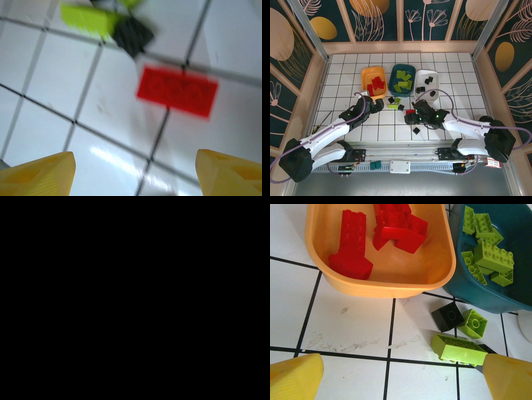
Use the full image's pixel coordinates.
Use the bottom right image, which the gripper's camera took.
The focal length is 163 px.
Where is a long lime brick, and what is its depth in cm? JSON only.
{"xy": [458, 350], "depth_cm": 19.4}
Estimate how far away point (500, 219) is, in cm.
34.3
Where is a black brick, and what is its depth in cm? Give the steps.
Location: (447, 316)
Endpoints: (435, 323), (459, 311)
Size in pixels = √((459 − 435)² + (323 − 311)²) = 27 px
Real size ≈ 3.8 cm
Depth = focal length × real size / size in pixels = 163 × 3.8 / 27 = 22.9 cm
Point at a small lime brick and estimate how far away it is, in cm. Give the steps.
Location: (472, 323)
Endpoints: (463, 317), (484, 332)
Size in pixels = √((484 − 463)² + (332 − 317)²) = 26 px
Real size ≈ 3.5 cm
Depth = focal length × real size / size in pixels = 163 × 3.5 / 26 = 21.9 cm
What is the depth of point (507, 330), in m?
0.280
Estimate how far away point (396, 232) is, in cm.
19.8
